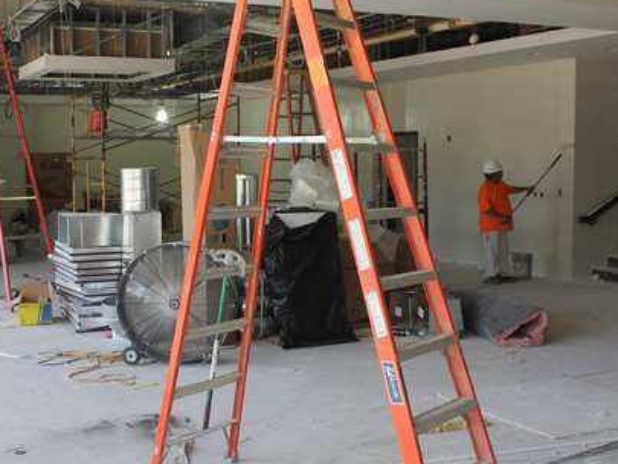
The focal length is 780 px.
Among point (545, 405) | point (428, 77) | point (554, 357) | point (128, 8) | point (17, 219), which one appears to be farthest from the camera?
point (17, 219)

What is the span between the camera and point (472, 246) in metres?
10.9

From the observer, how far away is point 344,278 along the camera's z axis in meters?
6.38

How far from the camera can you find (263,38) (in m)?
10.6

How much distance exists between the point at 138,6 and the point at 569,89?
16.8 ft

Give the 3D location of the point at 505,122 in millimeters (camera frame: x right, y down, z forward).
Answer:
(2519, -1402, 10196)

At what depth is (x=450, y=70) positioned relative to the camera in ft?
34.7

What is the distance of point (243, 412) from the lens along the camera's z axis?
4266mm

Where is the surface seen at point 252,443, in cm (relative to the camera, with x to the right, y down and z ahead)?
(-28, 104, 379)

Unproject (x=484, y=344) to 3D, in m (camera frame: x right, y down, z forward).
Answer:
(1.34, 0.86, 6.08)

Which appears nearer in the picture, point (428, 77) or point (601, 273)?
point (601, 273)

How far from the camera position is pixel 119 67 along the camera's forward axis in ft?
28.9

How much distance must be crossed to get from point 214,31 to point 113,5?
120cm

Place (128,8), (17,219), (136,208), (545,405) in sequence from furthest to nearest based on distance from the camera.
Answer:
(17,219)
(128,8)
(136,208)
(545,405)

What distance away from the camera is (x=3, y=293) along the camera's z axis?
8.20 meters

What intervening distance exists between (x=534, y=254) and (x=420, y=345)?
7.75m

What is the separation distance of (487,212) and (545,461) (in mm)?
5926

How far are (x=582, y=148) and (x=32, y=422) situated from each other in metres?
7.41

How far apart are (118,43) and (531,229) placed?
18.3 feet

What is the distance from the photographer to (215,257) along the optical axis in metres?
3.59

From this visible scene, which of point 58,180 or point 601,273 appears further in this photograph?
point 58,180

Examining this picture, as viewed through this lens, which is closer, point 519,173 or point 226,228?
point 226,228

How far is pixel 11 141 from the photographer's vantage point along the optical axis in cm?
1522
